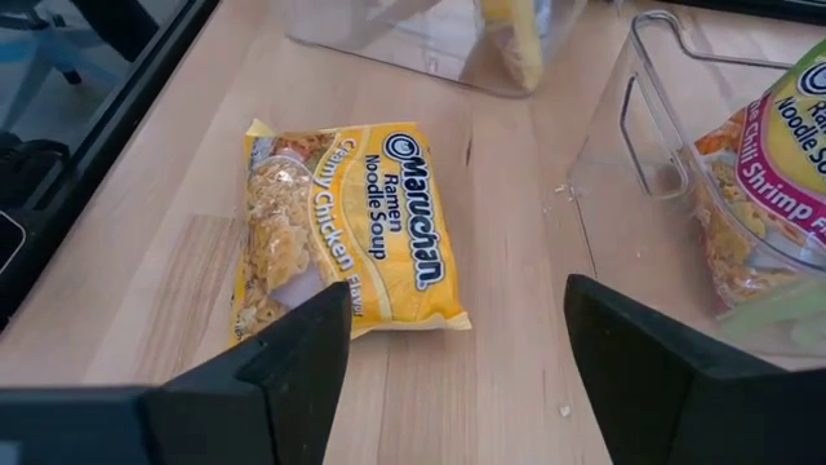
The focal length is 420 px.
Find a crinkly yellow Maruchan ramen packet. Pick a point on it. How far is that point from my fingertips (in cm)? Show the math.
Where the fingertips would meet: pixel (453, 305), depth ~ 10.9 cm
Crinkly yellow Maruchan ramen packet: pixel (345, 221), depth ~ 20.9 cm
Forward = object depth - fingertip depth = 20.9 - 10.9 = 10.0 cm
Right of the fingertips ~ -4.4 cm
Down from the fingertips ~ -2.5 cm
Straight-line distance = sqrt(forward**2 + right**2 + down**2) = sqrt(10.0**2 + (-4.4)**2 + (-2.5)**2) = 11.2 cm
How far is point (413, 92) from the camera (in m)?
0.331
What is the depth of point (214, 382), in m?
0.058
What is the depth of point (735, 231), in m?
0.236
